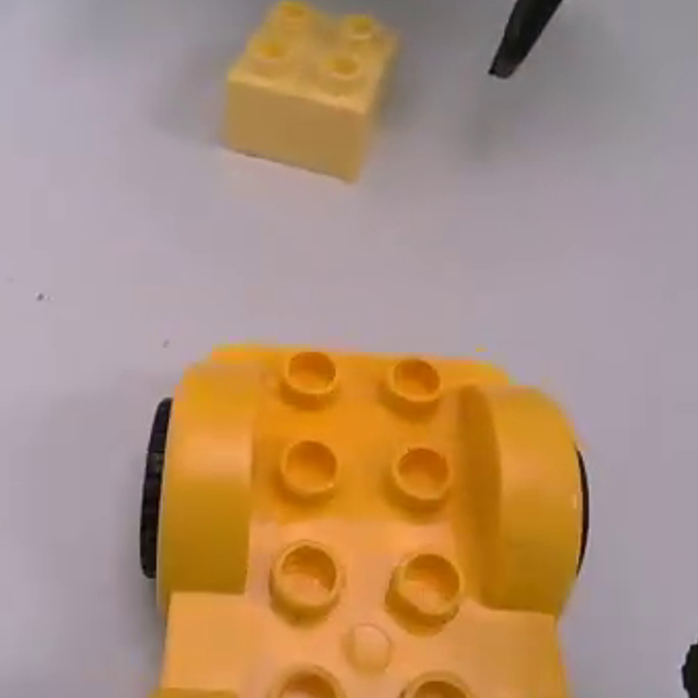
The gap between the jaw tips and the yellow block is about 5 in.
